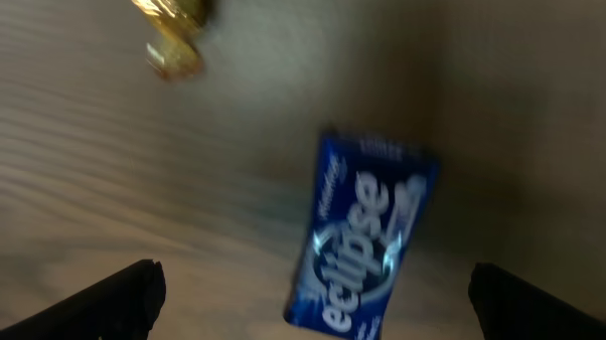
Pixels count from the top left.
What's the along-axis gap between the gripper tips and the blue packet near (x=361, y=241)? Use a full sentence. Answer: The along-axis distance from the fingertips to the blue packet near (x=361, y=241) works out to 2.0 cm.
